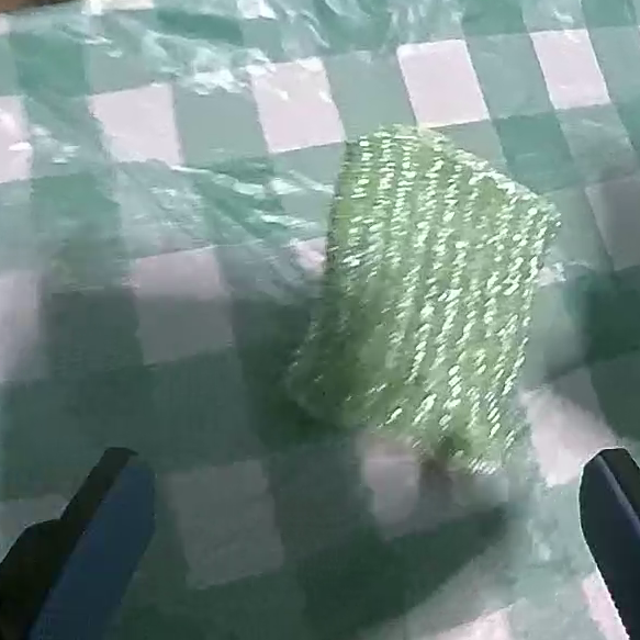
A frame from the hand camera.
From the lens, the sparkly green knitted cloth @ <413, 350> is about 8.2 in away.
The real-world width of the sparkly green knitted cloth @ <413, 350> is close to 2.9 in.
